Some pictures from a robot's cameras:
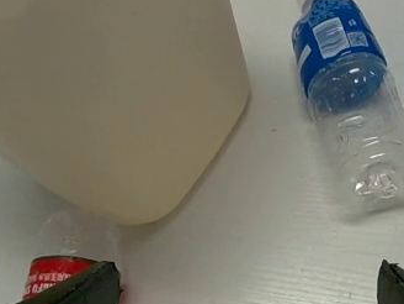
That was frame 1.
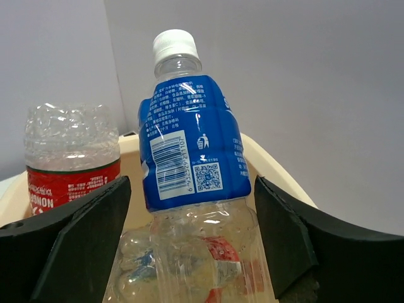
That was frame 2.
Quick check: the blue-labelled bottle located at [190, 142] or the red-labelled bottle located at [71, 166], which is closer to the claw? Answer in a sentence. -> Out of the blue-labelled bottle located at [190, 142] and the red-labelled bottle located at [71, 166], the TCP is closer to the blue-labelled bottle.
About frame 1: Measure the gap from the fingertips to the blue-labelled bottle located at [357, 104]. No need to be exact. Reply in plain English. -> Distance from the fingertips to the blue-labelled bottle located at [357, 104]: 10 inches.
